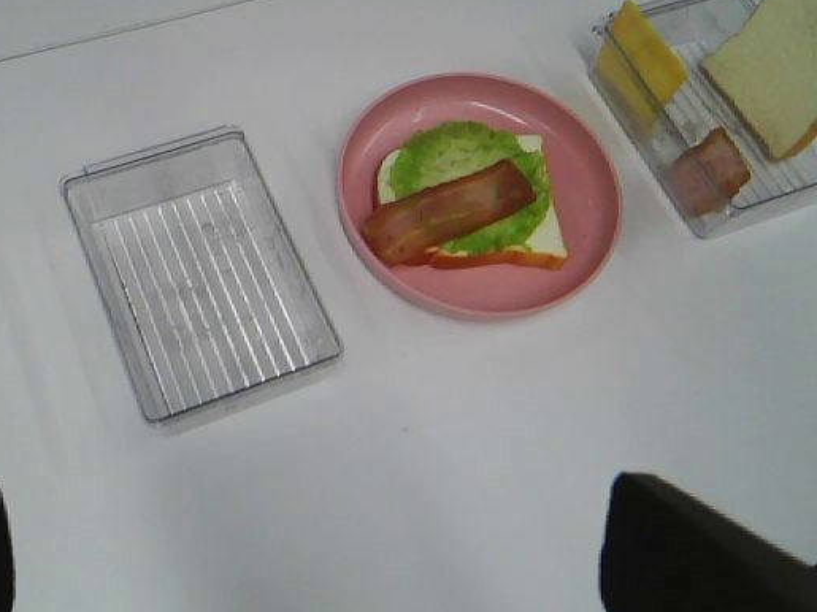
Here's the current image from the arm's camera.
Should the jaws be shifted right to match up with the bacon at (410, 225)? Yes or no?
Yes.
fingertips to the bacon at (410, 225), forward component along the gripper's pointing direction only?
About 17.3 in.
